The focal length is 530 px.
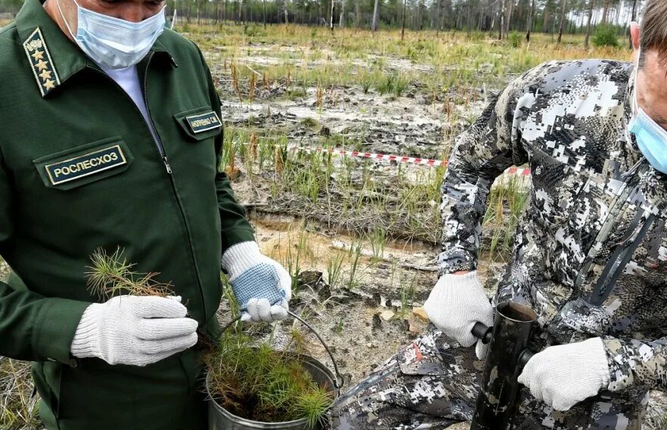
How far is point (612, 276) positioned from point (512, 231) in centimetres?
227

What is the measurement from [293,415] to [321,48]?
60.5 ft

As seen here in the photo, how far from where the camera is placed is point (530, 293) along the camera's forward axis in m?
1.69

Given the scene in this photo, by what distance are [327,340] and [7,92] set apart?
204cm

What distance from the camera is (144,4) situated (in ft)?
4.38

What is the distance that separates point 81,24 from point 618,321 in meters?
1.67

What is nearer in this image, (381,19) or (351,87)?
(351,87)

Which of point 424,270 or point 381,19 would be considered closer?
point 424,270

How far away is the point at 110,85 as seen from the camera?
1.33 metres

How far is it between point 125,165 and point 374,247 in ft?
7.92

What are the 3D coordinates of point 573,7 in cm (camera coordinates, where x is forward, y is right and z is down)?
(5762, 2809, -2421)

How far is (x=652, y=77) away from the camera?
3.88 ft

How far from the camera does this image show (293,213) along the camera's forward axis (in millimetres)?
4267

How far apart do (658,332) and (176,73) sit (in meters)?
1.62

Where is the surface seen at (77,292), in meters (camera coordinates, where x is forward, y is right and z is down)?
(1.39, -0.63, 0.19)

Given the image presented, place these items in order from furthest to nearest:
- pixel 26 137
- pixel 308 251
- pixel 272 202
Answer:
1. pixel 272 202
2. pixel 308 251
3. pixel 26 137

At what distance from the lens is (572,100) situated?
1.47 metres

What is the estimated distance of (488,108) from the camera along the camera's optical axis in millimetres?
1707

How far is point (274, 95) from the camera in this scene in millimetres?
8574

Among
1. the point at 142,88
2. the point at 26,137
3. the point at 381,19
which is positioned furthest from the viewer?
the point at 381,19

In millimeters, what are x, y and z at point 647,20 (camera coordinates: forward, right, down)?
(1172, 756, -468)

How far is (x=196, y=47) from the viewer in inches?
69.9

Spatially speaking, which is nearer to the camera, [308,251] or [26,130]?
[26,130]
